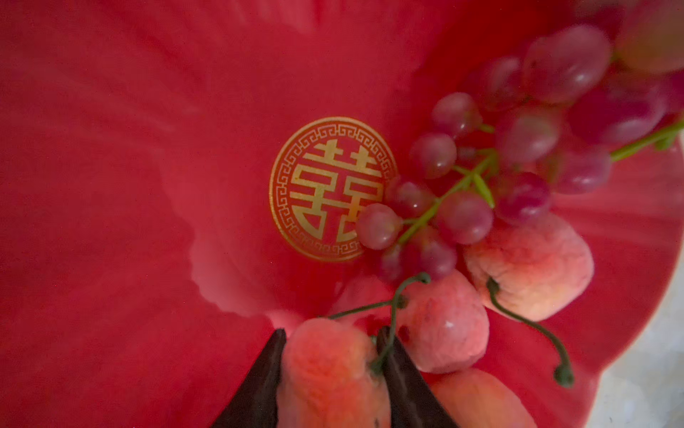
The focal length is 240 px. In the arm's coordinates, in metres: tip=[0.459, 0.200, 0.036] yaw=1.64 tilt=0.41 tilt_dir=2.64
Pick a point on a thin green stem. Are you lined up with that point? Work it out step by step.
Thin green stem: pixel (564, 376)
Spot straight below the gripper: (330, 341)
Error right in the picture: about 0.086 m
Error up in the picture: about -0.012 m
Picture right, in the arm's axes = (cos(yaw), sin(yaw)) = (cos(1.64), sin(1.64)) = (-0.069, 0.998)
Picture up, in the arm's axes = (-sin(yaw), cos(yaw)) = (-0.998, -0.069)
Move = error right * picture right + error up * picture up = 0.086 * (-0.069, 0.998) + (-0.012) * (-0.998, -0.069) = (0.006, 0.087) m
Goal = tip + move = (0.459, 0.200) + (0.006, 0.087) = (0.465, 0.287) m
Length of the move = sqrt(0.006^2 + 0.087^2) = 0.087 m
Lined up (within 0.02 m)? 0.087 >= 0.02, so no
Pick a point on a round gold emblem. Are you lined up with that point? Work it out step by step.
Round gold emblem: pixel (336, 165)
Spot straight below the gripper: (330, 341)
Error right in the picture: about 0.006 m
Error up in the picture: about 0.064 m
Picture right, in the arm's axes = (cos(yaw), sin(yaw)) = (cos(1.64), sin(1.64)) = (-0.069, 0.998)
Picture up, in the arm's axes = (-sin(yaw), cos(yaw)) = (-0.998, -0.069)
Move = error right * picture right + error up * picture up = 0.006 * (-0.069, 0.998) + 0.064 * (-0.998, -0.069) = (-0.064, 0.002) m
Goal = tip + move = (0.459, 0.200) + (-0.064, 0.002) = (0.395, 0.202) m
Length of the move = sqrt((-0.064)^2 + 0.002^2) = 0.064 m
Lined up (within 0.02 m)? 0.064 >= 0.02, so no
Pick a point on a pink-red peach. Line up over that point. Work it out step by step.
Pink-red peach: pixel (535, 257)
Spot straight below the gripper: (330, 341)
Error right in the picture: about 0.068 m
Error up in the picture: about 0.033 m
Picture right, in the arm's axes = (cos(yaw), sin(yaw)) = (cos(1.64), sin(1.64)) = (-0.069, 0.998)
Picture up, in the arm's axes = (-sin(yaw), cos(yaw)) = (-0.998, -0.069)
Move = error right * picture right + error up * picture up = 0.068 * (-0.069, 0.998) + 0.033 * (-0.998, -0.069) = (-0.038, 0.066) m
Goal = tip + move = (0.459, 0.200) + (-0.038, 0.066) = (0.421, 0.266) m
Length of the move = sqrt((-0.038)^2 + 0.066^2) = 0.076 m
Lined up already (within 0.02 m)? 0.076 >= 0.02, so no
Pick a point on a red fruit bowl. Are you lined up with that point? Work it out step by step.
Red fruit bowl: pixel (157, 100)
Spot straight below the gripper: (330, 341)
Error right in the picture: about -0.057 m
Error up in the picture: about 0.084 m
Picture right, in the arm's axes = (cos(yaw), sin(yaw)) = (cos(1.64), sin(1.64)) = (-0.069, 0.998)
Picture up, in the arm's axes = (-sin(yaw), cos(yaw)) = (-0.998, -0.069)
Move = error right * picture right + error up * picture up = -0.057 * (-0.069, 0.998) + 0.084 * (-0.998, -0.069) = (-0.080, -0.063) m
Goal = tip + move = (0.459, 0.200) + (-0.080, -0.063) = (0.379, 0.137) m
Length of the move = sqrt((-0.080)^2 + (-0.063)^2) = 0.102 m
Lined up (within 0.02 m)? 0.102 >= 0.02, so no
